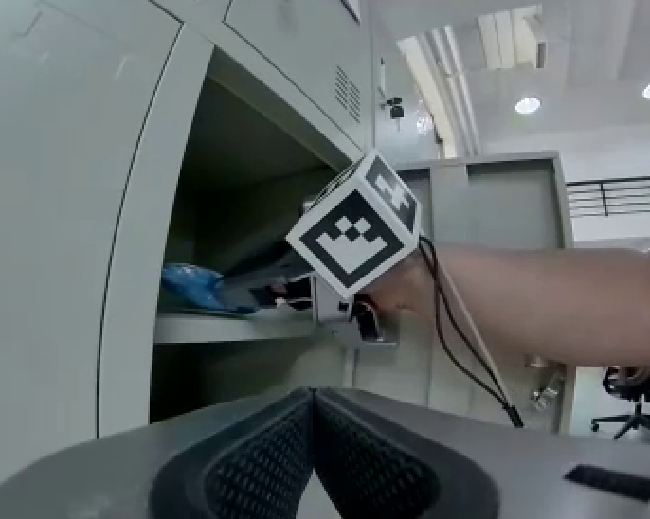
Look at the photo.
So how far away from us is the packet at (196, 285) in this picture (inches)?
Looks like 10.5 in.

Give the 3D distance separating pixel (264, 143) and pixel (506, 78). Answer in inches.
About 237.5 in.

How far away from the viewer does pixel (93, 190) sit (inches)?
Approximately 4.6 in.

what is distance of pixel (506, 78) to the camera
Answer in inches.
Maybe 166.0 in.

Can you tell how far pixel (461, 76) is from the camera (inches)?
The depth is 169.3 in.

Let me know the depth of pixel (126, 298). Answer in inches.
I'd estimate 5.2 in.

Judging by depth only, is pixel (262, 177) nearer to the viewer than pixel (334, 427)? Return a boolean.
False

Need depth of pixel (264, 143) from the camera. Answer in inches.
Around 13.2 in.

